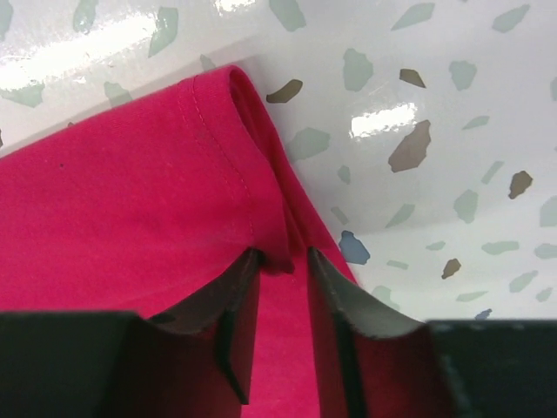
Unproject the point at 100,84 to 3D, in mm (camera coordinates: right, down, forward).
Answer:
(-69, -48, 126)

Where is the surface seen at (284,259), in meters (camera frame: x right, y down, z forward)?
(-0.001, 0.020, 0.153)

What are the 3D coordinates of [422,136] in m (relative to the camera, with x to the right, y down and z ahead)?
(0.053, -0.030, 0.131)

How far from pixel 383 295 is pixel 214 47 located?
0.138 metres

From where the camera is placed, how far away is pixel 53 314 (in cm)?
3.4

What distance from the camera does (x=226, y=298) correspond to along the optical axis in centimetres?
8.9

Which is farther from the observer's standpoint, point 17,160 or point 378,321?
point 17,160

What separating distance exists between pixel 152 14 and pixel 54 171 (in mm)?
75

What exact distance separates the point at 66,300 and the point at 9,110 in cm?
10.1

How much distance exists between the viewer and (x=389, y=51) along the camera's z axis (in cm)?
11.6

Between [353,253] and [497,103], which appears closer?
[497,103]

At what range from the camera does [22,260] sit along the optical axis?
0.169m

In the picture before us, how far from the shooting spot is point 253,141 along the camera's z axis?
126 millimetres

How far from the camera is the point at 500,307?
0.177 meters

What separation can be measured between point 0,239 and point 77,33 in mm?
107

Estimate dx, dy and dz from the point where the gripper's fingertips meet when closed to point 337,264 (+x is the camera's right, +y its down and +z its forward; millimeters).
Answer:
(26, 6, 12)

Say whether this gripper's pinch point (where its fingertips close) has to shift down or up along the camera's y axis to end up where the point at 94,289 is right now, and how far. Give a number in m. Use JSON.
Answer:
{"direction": "down", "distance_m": 0.021}

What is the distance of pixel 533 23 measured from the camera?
0.109 meters

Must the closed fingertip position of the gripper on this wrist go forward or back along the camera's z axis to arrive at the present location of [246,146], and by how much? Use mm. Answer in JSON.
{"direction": "back", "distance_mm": 24}

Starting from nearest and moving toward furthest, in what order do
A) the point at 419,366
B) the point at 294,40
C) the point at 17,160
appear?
the point at 419,366 < the point at 294,40 < the point at 17,160

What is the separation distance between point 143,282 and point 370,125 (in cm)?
13.0

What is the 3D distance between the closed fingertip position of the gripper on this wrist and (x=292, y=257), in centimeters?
0.8

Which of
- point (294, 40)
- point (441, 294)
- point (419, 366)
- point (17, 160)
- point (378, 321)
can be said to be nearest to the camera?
point (419, 366)

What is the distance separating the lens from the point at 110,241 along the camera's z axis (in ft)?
0.519

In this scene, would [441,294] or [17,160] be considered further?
[441,294]

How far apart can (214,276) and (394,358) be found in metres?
0.133

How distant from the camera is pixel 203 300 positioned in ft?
0.285
